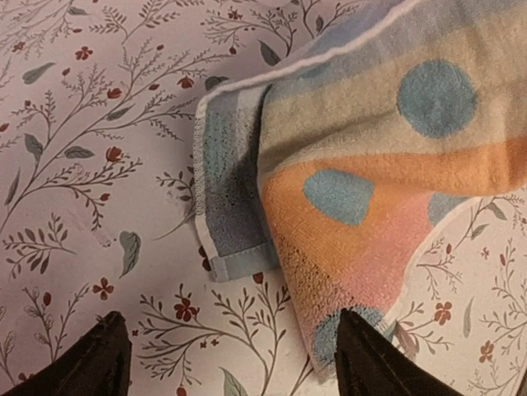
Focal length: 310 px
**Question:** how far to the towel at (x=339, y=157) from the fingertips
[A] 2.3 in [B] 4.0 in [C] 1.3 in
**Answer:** B

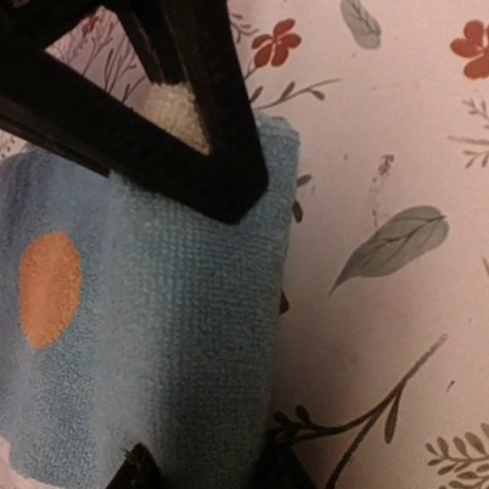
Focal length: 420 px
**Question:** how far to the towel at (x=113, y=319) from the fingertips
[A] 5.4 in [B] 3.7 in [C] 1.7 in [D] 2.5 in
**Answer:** C

